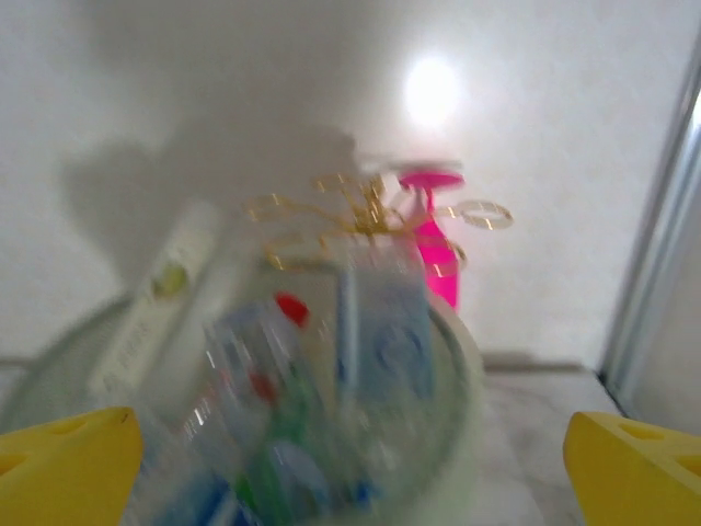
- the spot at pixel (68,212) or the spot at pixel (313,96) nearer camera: the spot at pixel (313,96)
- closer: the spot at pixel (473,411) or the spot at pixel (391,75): the spot at pixel (473,411)
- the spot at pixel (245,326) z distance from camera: 26.7 centimetres
